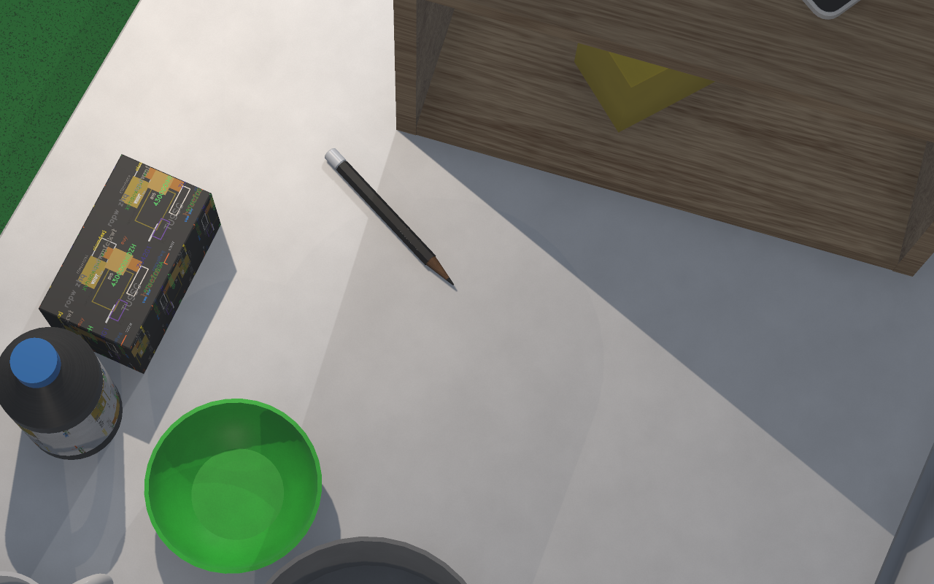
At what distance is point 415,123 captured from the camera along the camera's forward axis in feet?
4.502

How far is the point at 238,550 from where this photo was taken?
1.293 meters

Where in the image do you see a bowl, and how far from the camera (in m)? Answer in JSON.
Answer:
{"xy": [233, 485], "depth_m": 1.312}

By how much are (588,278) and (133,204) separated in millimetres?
333

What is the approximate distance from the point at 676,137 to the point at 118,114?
1.371 feet

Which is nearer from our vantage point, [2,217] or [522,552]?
[522,552]

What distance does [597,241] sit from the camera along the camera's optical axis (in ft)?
4.514

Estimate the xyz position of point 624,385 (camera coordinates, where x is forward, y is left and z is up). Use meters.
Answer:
(1.345, -0.114, -0.068)

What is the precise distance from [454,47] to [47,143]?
0.769 metres

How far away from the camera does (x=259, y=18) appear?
4.658ft

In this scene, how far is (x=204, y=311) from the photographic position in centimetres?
135.2

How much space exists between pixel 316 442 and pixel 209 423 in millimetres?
78

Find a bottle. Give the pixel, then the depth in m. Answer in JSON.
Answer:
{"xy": [59, 393], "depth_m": 1.208}

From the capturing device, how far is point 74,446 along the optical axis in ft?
4.199

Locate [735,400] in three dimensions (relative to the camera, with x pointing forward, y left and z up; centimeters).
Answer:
(134.4, -19.4, -7.8)

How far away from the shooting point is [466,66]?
139.7cm

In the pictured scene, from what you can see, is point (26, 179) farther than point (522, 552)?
Yes

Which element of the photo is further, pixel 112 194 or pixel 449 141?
pixel 449 141

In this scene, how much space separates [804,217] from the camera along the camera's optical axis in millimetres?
1369
